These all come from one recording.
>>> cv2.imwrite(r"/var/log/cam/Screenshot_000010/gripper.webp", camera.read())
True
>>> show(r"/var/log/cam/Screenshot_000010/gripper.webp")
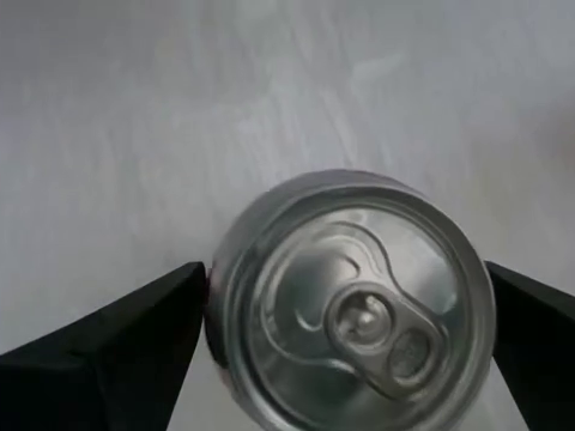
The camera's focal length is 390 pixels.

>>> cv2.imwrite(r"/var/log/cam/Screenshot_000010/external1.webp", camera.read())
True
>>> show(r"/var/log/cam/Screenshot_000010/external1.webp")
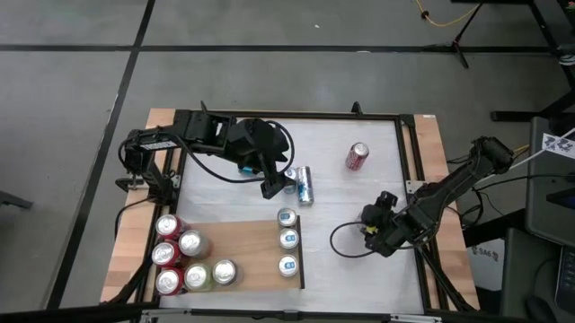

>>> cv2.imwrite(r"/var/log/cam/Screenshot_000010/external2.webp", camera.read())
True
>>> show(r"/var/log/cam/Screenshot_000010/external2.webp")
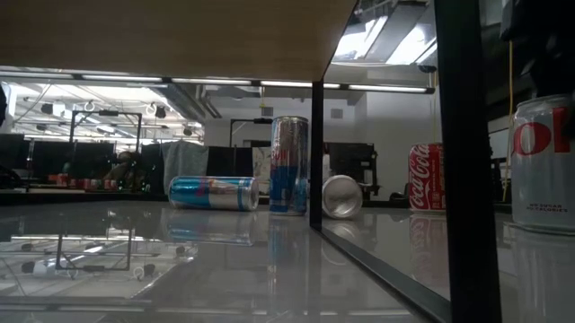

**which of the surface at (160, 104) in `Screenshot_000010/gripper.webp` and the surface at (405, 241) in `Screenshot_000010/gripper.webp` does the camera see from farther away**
The surface at (160, 104) in `Screenshot_000010/gripper.webp`

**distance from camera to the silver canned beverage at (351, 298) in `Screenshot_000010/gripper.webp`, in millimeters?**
80 mm

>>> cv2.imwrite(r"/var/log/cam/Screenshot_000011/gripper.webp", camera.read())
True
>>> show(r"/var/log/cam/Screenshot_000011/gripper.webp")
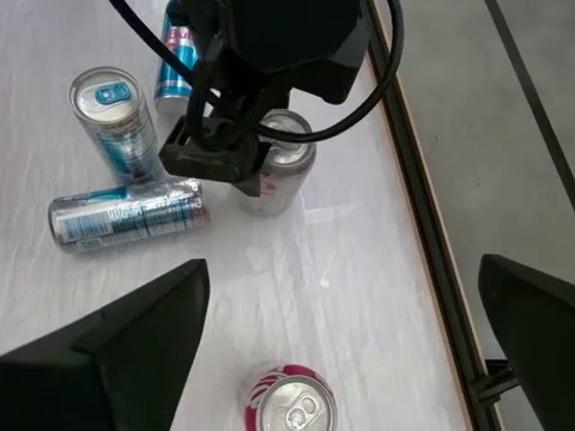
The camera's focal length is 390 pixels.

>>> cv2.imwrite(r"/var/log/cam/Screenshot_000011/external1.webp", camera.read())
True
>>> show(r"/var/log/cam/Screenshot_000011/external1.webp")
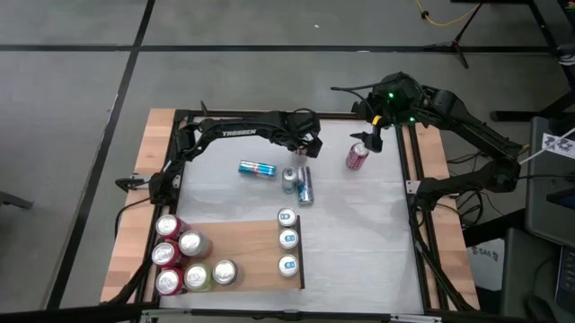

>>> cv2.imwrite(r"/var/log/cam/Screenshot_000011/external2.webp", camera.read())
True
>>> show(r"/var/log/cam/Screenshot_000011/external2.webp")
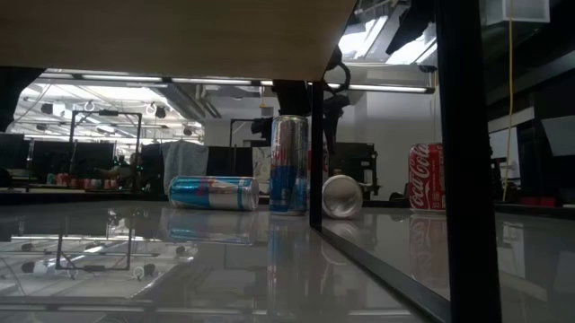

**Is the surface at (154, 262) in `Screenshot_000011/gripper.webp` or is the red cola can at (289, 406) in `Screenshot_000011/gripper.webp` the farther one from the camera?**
The surface at (154, 262) in `Screenshot_000011/gripper.webp`

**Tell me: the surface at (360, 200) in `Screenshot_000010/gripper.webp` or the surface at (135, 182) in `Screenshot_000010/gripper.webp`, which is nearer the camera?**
The surface at (360, 200) in `Screenshot_000010/gripper.webp`

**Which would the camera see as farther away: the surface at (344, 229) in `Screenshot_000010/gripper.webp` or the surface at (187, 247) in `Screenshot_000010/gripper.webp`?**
The surface at (187, 247) in `Screenshot_000010/gripper.webp`

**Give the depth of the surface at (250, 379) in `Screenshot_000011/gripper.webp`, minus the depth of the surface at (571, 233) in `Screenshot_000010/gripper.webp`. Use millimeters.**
159 mm

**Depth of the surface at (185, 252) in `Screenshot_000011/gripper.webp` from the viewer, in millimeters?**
401 mm

